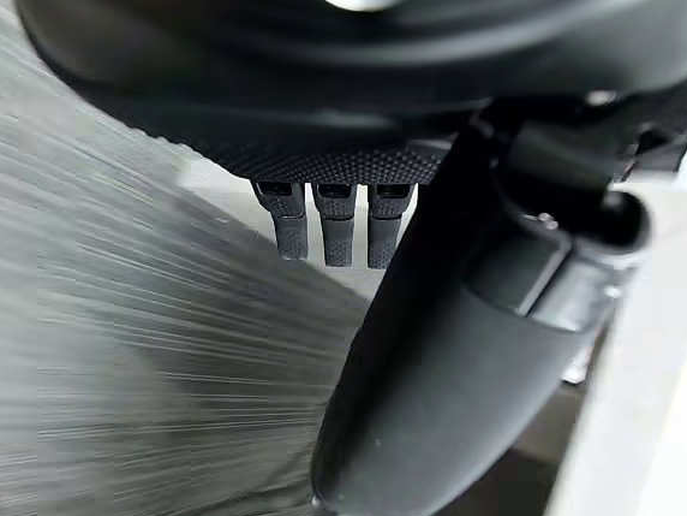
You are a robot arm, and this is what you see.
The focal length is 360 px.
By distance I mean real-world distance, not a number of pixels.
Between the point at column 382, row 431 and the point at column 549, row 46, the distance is 5.3 centimetres.
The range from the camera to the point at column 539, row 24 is 4.0 centimetres.
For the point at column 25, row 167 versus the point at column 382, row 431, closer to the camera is the point at column 382, row 431.
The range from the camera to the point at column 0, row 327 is 53.4 centimetres.
